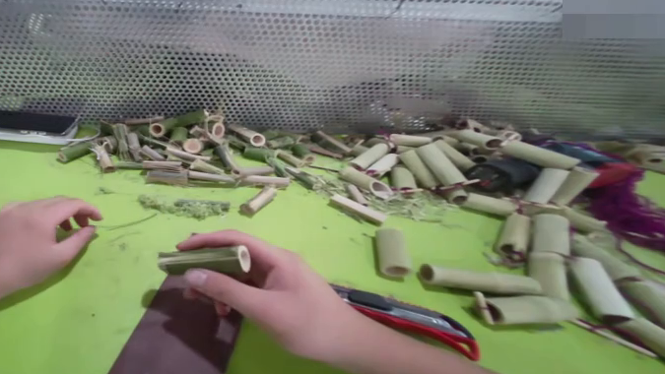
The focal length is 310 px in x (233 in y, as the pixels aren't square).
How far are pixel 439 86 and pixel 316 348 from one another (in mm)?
806

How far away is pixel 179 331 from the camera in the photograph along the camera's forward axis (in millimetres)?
231

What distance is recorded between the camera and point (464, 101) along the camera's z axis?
2.870ft

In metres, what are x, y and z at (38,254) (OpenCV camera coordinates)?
(-0.218, 0.076, 0.183)

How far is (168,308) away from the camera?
24.3cm

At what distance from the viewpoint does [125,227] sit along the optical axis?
11.78 inches

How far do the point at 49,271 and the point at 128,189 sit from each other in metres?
0.19

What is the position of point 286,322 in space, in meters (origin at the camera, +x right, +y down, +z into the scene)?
(-0.025, 0.107, 0.201)

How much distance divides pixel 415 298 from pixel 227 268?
21.4cm

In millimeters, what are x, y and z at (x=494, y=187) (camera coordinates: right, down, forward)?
(180, -1, 548)

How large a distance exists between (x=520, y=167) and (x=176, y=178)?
428 millimetres

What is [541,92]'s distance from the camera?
94.2 centimetres

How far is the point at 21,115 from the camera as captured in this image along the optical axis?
0.36 m

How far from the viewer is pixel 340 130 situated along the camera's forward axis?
0.71 m

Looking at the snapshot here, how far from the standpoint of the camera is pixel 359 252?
0.40 meters

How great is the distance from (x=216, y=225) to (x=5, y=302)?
9.17 inches

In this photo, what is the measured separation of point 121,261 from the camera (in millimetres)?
262
